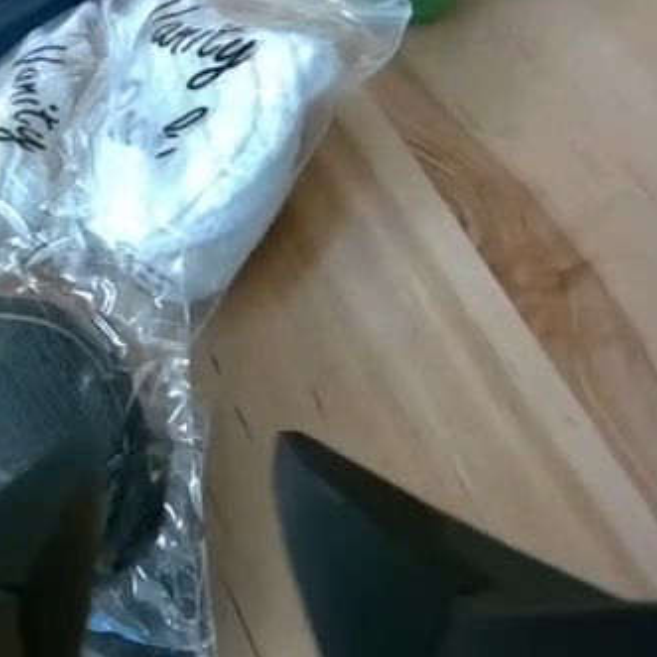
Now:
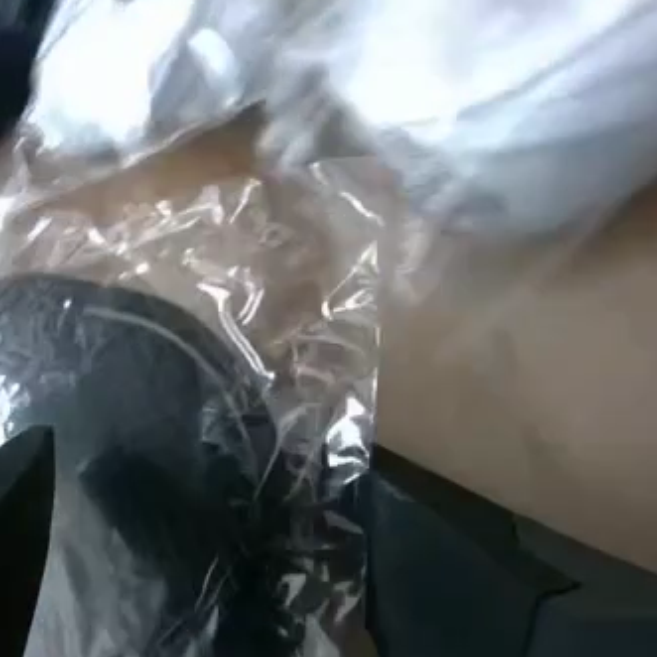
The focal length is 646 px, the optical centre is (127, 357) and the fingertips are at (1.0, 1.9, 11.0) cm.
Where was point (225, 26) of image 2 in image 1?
[13, 201]
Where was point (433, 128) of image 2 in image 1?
[136, 245]
